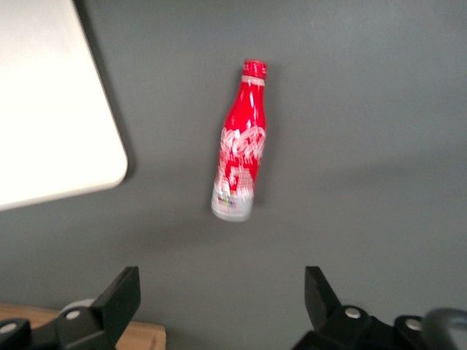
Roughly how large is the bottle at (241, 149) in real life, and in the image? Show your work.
Real span ≈ 19.0 cm
Edges: (231, 220), (254, 60)
Span in pixels = sqrt((254 - 231)^2 + (220 - 60)^2) = 162 px
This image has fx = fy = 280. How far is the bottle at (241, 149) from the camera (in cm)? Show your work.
Distance = focal length * real span / span in pixels = 280 * 19.0 / 162 = 32.8 cm
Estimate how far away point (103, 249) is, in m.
0.410
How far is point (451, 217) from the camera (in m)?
0.391
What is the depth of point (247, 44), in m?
0.329
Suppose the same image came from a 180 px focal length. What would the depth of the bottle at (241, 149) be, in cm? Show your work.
Distance = focal length * real span / span in pixels = 180 * 19.0 / 162 = 21.1 cm
